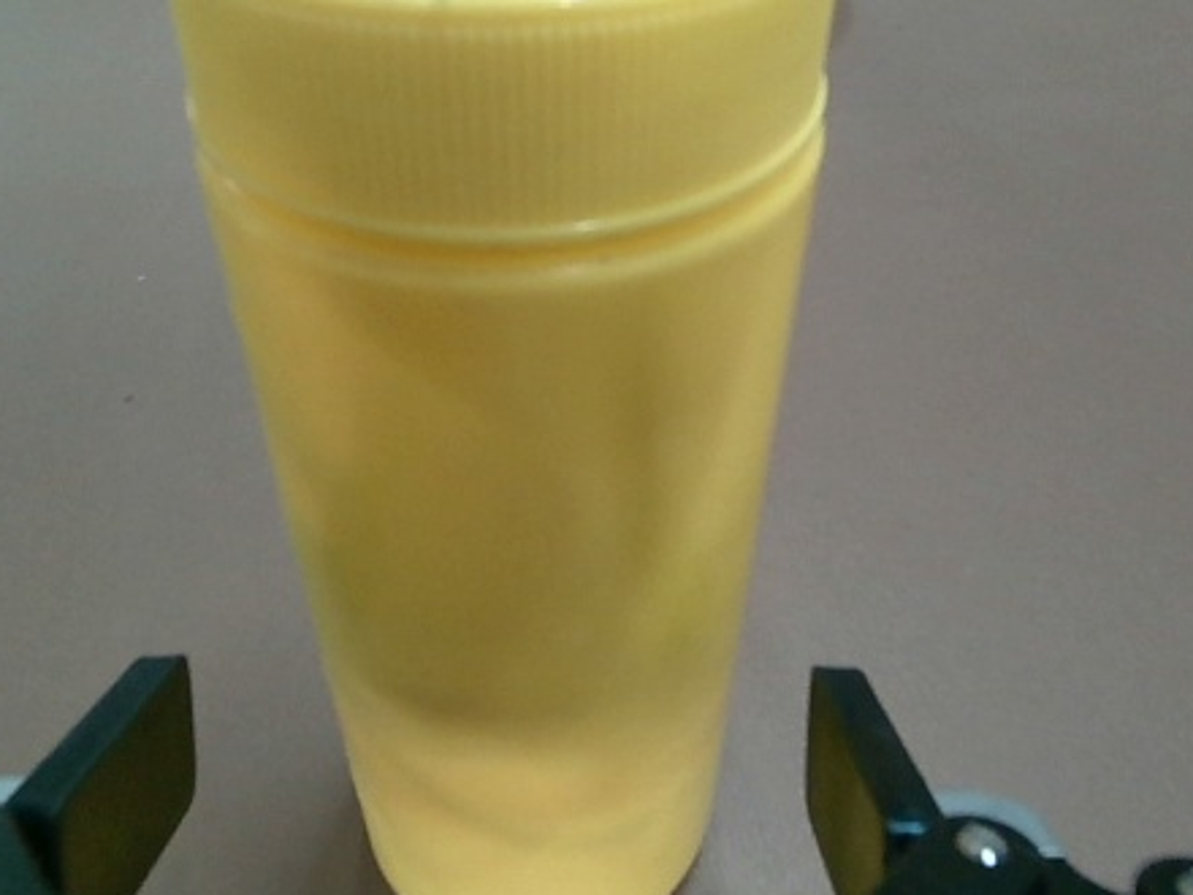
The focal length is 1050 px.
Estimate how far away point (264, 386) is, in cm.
10.9
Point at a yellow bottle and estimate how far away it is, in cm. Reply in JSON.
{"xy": [502, 4], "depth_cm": 7.2}
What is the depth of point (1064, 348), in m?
0.287
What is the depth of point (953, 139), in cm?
37.7
